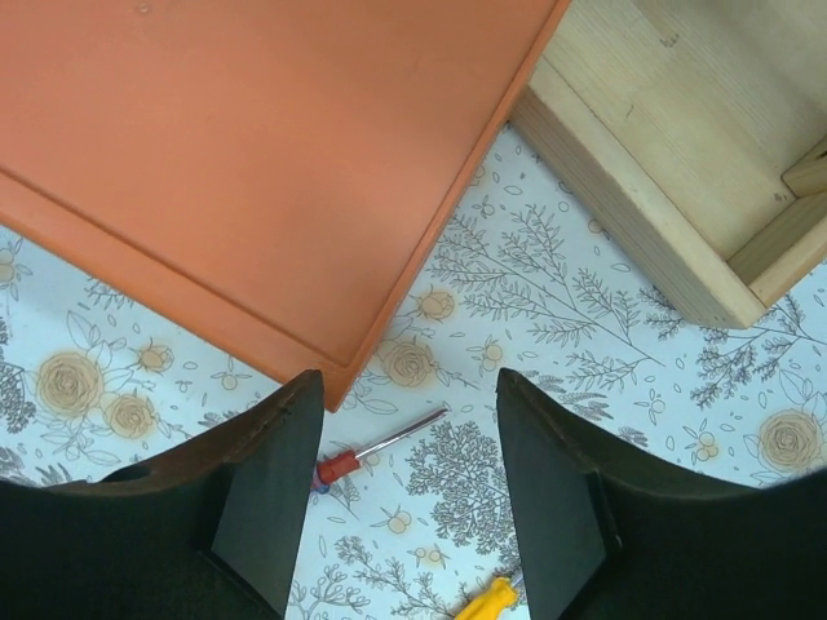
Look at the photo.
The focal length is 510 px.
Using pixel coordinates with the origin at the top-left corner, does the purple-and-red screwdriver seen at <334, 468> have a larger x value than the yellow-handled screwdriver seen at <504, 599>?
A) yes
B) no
B) no

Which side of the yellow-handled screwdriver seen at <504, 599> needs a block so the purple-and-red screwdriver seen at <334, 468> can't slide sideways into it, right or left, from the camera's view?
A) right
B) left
B) left

